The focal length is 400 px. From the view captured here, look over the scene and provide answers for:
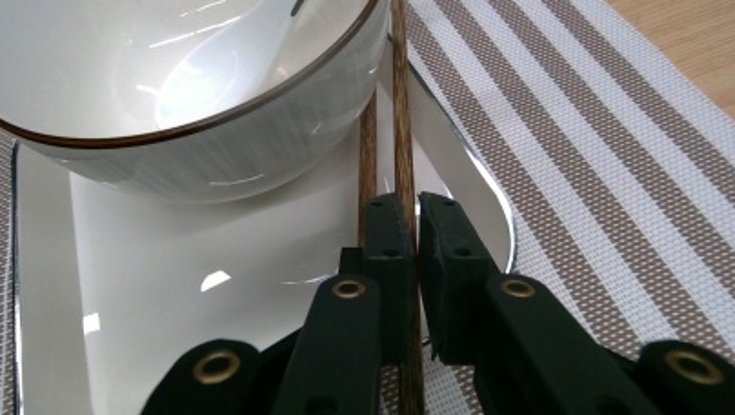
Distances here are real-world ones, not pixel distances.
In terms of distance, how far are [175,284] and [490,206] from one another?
0.110 meters

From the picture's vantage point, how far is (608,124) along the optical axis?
155mm

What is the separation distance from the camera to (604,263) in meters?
0.131

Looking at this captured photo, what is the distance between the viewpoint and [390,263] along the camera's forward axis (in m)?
0.078

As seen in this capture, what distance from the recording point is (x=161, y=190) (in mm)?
98

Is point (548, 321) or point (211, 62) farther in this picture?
point (211, 62)

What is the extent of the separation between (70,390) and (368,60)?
0.131 metres

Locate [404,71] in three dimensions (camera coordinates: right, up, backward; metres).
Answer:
(0.014, 0.050, -0.146)

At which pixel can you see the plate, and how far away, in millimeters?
(211,268), 139 millimeters

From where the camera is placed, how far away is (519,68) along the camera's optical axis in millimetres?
171

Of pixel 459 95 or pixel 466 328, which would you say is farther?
pixel 459 95

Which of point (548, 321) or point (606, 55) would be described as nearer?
point (548, 321)

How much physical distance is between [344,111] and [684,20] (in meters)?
0.175

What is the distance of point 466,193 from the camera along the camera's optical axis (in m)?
0.138

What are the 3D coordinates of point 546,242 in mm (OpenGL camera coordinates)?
(62, -12, -136)

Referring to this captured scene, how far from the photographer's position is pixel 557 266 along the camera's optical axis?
132mm

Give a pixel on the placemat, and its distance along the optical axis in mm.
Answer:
[603, 170], 146 mm

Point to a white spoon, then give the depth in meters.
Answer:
[202, 73], 0.147 meters

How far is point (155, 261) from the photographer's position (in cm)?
14.2
